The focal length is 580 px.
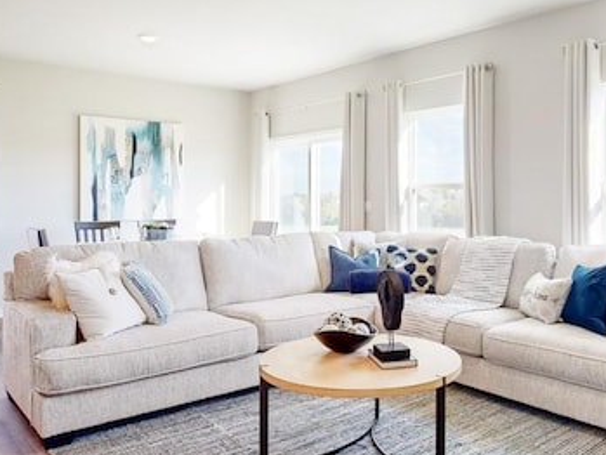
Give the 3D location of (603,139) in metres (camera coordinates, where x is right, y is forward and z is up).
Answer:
(2.13, 3.82, 0.62)

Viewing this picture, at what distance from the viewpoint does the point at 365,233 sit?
4950 millimetres

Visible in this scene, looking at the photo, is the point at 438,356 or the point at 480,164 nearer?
the point at 438,356

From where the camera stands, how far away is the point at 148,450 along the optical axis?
2856mm

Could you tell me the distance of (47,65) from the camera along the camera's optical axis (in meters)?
6.29

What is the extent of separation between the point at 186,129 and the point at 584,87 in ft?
15.7

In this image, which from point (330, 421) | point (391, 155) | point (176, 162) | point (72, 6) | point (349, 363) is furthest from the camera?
point (176, 162)

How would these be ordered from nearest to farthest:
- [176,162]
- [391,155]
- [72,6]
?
[72,6] < [391,155] < [176,162]

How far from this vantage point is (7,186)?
6.17m

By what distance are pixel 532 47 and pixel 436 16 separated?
78 cm

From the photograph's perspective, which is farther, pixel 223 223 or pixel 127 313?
pixel 223 223

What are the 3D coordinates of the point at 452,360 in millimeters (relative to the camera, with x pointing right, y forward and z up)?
(659, 2498, -583)

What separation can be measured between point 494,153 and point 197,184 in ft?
13.1

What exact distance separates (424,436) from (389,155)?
310 centimetres

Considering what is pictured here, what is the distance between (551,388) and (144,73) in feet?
17.9

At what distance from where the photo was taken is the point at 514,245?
386 cm

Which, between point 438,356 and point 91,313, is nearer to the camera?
point 438,356

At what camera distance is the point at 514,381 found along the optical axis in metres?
3.08

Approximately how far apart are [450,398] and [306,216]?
12.6ft

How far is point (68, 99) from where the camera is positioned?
6.43 meters

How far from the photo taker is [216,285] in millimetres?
3989

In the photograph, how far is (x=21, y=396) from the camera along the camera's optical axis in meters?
3.27

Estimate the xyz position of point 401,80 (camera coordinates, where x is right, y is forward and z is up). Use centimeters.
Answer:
(94, 532, 139)
